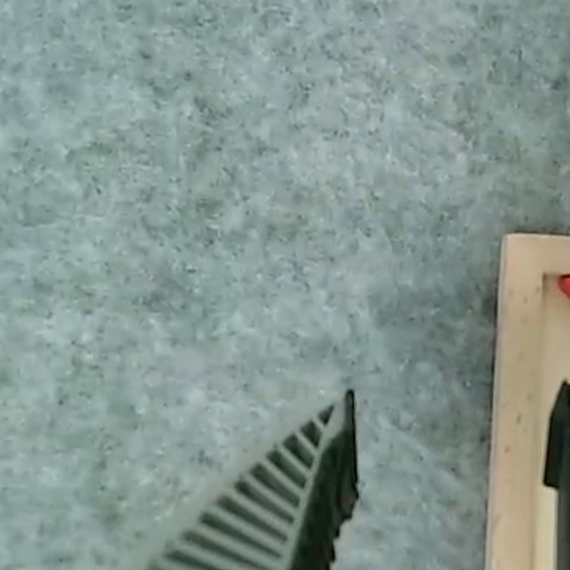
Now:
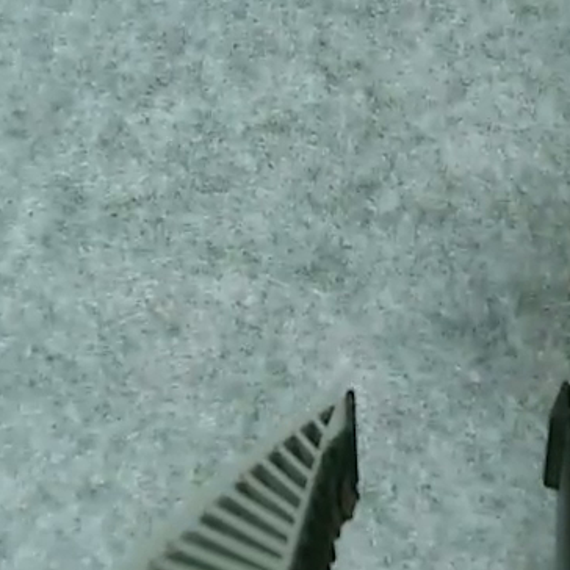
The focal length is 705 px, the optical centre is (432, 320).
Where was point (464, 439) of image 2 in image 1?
hidden
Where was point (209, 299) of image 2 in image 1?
[38, 341]
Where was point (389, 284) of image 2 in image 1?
[239, 307]
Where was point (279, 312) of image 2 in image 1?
[118, 348]
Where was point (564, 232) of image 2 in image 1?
[425, 236]
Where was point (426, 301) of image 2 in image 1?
[282, 322]
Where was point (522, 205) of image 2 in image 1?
[377, 211]
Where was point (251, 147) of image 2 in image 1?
[74, 172]
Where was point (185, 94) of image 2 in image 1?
out of view
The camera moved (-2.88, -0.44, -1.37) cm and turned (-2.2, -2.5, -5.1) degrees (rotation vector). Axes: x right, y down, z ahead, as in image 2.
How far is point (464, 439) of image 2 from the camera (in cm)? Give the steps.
Same point in image 1: hidden, so can't triangulate
Depth by eye ≈ 19.7 cm
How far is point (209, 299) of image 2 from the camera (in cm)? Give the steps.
Same point in image 1: (38, 341)
Lens distortion: small
With the camera's turn undone = (38, 341) rotated by (2.2, 2.5, 5.1) degrees = (78, 281)
Disparity in x = 78 - 209 = -131 px
Pixels from centre = 78 - 432 = -354 px
Depth = (focal length · move right - pixels from centre · move ahead) / disparity = (705 · (-2.88) - (-354) · (-1.37)) / (-131) = (-2030.4 - 484.98) / (-131) = -2515.38 / (-131) = 19.2 cm
